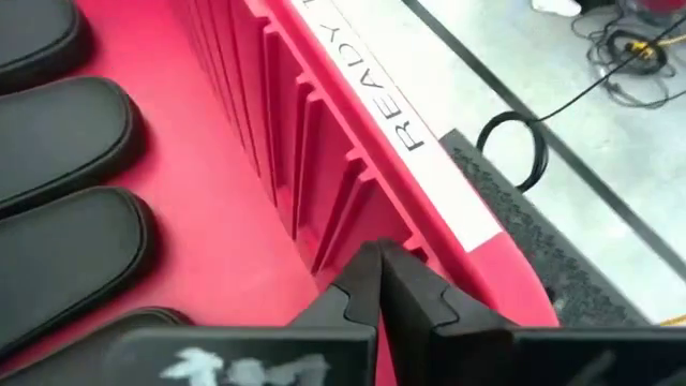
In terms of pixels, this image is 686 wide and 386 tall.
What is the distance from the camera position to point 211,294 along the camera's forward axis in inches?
10.23

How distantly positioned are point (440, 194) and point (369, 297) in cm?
4.8

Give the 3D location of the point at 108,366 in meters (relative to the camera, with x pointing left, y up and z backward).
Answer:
(0.025, -0.018, -0.036)

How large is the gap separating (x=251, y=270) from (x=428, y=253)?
0.653ft

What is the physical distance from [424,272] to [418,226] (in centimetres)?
2.9

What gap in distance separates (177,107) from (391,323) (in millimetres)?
302

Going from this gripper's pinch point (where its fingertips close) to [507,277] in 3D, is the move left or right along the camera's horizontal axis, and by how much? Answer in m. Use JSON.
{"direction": "right", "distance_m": 0.036}

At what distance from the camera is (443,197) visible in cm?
10.4

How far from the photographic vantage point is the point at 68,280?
0.228 meters

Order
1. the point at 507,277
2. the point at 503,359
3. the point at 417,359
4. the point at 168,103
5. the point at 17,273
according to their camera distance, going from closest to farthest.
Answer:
the point at 503,359, the point at 417,359, the point at 507,277, the point at 17,273, the point at 168,103

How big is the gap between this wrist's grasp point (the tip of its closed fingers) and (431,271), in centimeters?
3.1

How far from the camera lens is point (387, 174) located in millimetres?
111

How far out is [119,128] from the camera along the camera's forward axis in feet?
0.896

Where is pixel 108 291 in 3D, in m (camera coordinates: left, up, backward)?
(0.160, -0.064, -0.234)

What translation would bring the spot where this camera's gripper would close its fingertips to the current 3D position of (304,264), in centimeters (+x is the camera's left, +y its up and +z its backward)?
(4.2, -3.6, -16.8)

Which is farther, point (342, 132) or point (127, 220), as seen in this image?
point (127, 220)

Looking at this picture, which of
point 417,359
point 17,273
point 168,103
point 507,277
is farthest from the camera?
point 168,103

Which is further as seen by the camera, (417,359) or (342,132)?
(342,132)

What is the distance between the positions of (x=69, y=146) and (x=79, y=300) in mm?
119

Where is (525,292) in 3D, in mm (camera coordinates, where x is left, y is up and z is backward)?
(-51, -27, -98)

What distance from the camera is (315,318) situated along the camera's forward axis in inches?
2.34

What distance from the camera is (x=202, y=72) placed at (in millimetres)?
332

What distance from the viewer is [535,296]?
0.322ft

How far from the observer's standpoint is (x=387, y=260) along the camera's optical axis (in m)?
0.088

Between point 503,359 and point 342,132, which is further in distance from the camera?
point 342,132

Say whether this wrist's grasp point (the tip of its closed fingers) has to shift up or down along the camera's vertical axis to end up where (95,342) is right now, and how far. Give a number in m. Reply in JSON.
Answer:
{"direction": "down", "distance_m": 0.073}

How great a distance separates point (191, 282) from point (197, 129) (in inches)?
5.31
